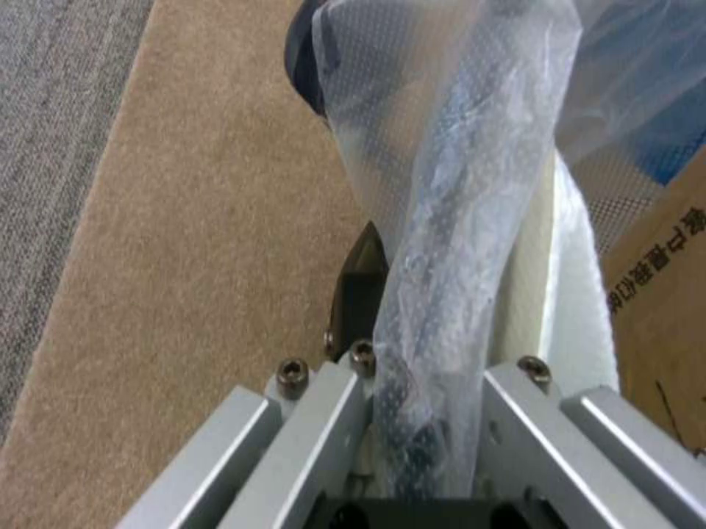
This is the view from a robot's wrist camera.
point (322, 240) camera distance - 39 cm
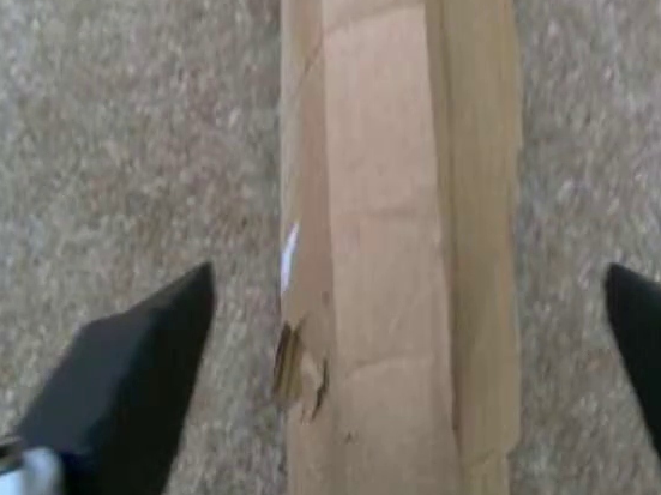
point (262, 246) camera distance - 17 cm
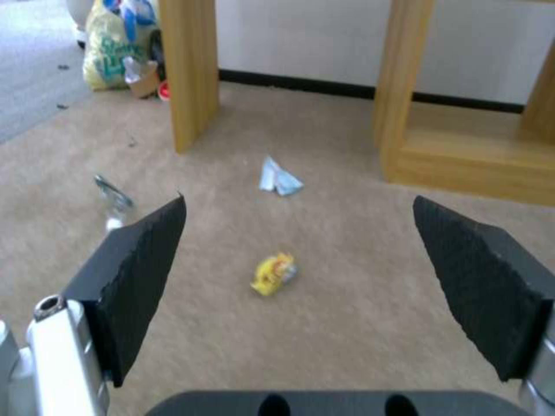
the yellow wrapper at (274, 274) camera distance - 57 cm
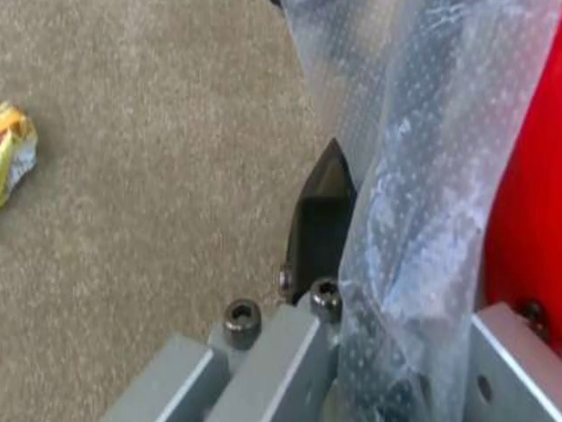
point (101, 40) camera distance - 44 cm
